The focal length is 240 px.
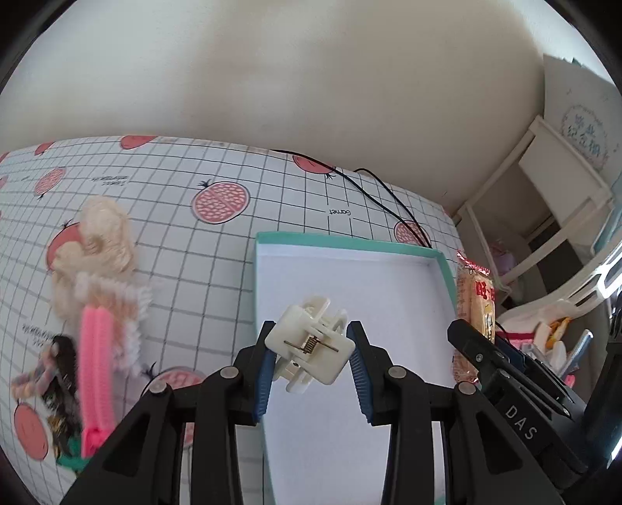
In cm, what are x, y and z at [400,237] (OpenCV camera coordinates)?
(12.2, -4.0, 30.6)

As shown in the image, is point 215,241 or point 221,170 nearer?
point 215,241

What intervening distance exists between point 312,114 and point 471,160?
0.322 m

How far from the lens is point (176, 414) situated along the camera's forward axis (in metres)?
0.060

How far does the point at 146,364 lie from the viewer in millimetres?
147

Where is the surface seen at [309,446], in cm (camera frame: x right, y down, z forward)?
(-0.1, 14.2, 15.0)

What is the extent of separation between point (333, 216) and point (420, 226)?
0.456 feet

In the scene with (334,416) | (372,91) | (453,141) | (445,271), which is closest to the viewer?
(334,416)

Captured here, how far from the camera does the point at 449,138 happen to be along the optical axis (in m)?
0.338

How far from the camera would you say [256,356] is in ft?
0.285

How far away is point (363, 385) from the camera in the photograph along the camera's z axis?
79 mm

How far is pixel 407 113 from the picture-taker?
315 mm

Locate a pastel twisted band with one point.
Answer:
(29, 379)

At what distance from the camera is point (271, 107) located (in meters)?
0.320

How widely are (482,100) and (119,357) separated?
0.577 metres

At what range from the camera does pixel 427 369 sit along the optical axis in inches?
8.43

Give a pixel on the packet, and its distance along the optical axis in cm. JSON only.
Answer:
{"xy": [476, 311], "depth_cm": 13.4}

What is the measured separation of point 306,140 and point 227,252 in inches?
10.51

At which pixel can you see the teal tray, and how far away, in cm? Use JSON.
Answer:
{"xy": [346, 244], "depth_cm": 23.9}

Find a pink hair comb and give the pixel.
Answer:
(95, 373)

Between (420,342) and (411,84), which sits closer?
(420,342)
